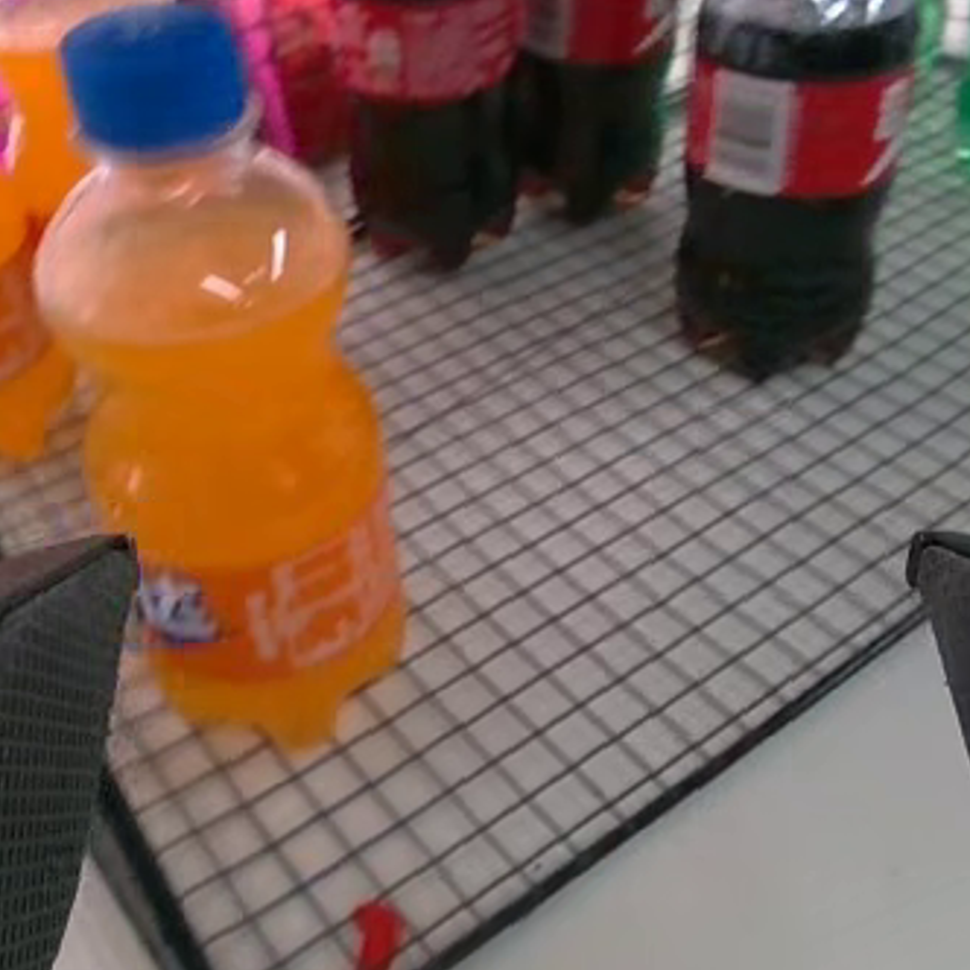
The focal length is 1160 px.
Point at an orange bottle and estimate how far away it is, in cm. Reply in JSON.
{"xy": [229, 442], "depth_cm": 21.1}
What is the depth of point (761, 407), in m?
0.350
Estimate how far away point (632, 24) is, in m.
0.380
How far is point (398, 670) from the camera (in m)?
0.286
